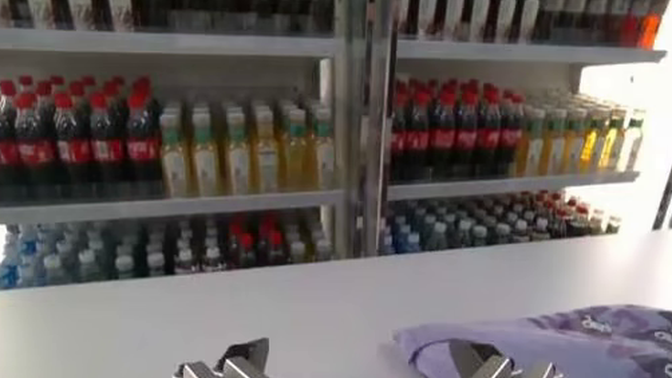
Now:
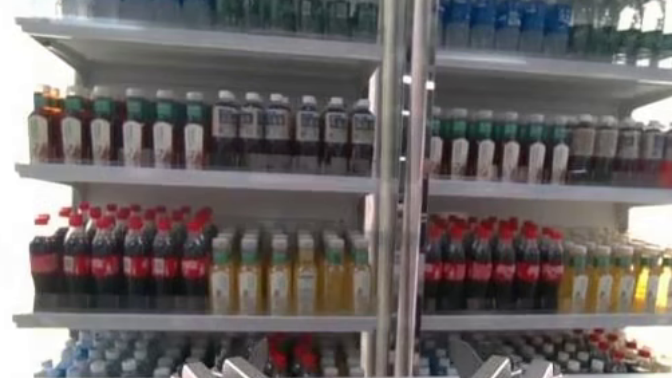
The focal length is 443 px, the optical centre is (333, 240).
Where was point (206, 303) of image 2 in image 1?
[161, 187]
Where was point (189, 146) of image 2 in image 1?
[114, 1]
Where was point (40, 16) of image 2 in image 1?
out of view
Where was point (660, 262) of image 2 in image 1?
[608, 123]
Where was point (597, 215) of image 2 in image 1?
[551, 75]
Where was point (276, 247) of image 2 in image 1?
[232, 122]
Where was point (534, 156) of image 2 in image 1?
[504, 11]
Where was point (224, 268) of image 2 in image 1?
[176, 148]
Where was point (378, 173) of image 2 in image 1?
[339, 33]
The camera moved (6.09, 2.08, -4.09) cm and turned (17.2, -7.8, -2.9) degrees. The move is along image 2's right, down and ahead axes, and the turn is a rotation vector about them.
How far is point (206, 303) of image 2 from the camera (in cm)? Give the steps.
Match in image 1: (161, 187)
Lens distortion: small
Without the rotation = (161, 187) rotated by (-17.2, 7.8, 2.9) degrees = (226, 314)
Parallax in x = 226 - 206 = 20 px
Pixels from centre = 226 - 333 = -107 px
Depth = (focal length * move right - pixels from centre * move ahead) / parallax = (443 * 6.09 - (-107) * (-4.09)) / 20 = (2697.87 - 437.63) / 20 = 2260.24 / 20 = 113.0 cm
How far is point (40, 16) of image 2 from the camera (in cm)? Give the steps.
Match in image 1: out of view, so can't triangulate
Depth ≈ 107.2 cm
